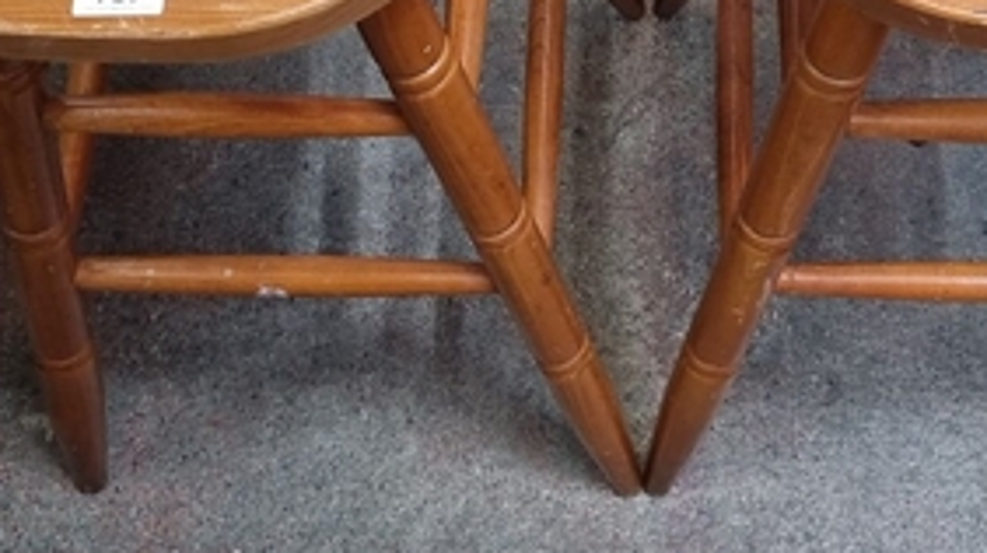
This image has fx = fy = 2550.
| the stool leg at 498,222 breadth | 0.03 m |
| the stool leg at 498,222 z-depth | 1.42 m |
